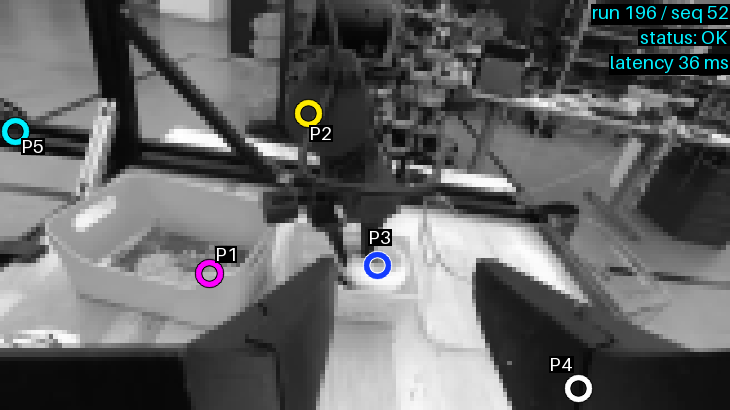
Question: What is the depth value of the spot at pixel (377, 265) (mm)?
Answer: 408 millimeters

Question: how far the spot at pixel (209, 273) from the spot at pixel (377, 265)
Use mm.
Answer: 191 millimeters

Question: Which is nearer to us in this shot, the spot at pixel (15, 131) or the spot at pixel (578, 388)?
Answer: the spot at pixel (578, 388)

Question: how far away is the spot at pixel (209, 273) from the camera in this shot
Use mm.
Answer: 418 millimeters

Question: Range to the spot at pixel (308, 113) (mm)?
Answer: 269 millimeters

